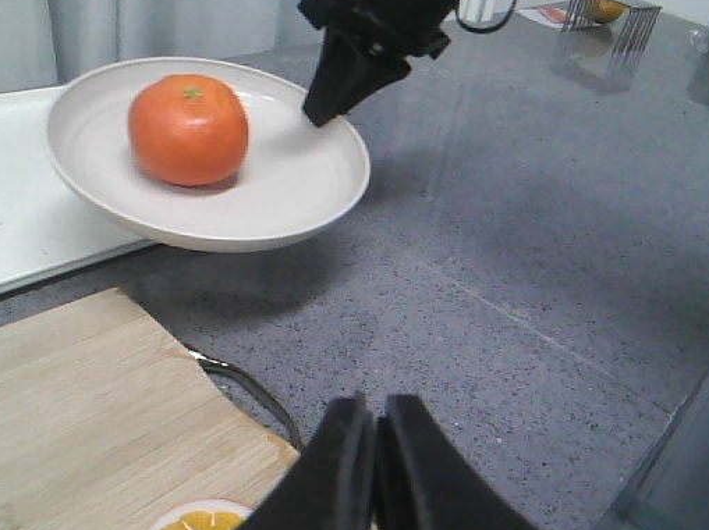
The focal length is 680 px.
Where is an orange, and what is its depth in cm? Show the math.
Position in the image: (188, 125)
Edges: (130, 130), (248, 130)
Apparent size = 248 - 130 = 118 px
True size: about 6.9 cm
Depth = focal length * true size / apparent size = 680 * 6.9 / 118 = 39.8 cm
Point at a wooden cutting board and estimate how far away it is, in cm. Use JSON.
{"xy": [77, 423], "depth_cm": 33.5}
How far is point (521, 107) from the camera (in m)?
0.866
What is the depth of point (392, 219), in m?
0.583
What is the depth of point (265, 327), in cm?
44.0
